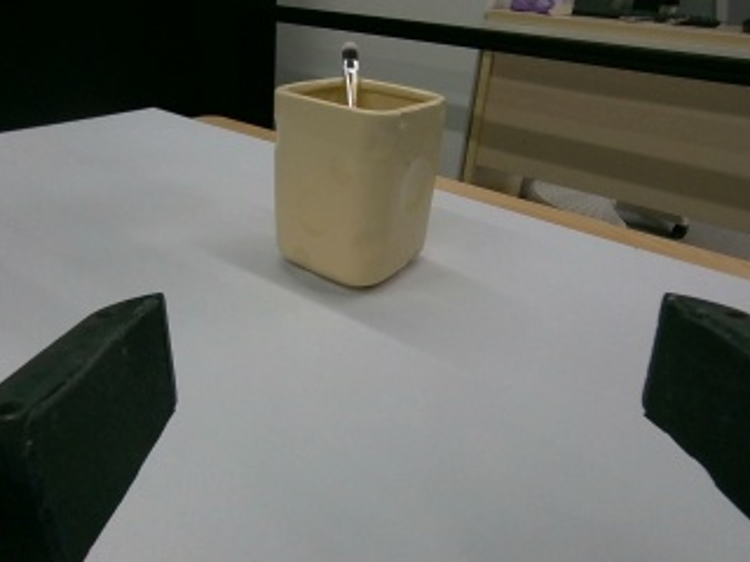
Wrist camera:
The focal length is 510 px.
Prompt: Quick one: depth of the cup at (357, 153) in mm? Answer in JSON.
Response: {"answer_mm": 265}

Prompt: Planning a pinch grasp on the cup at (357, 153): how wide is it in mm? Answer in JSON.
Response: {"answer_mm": 95}

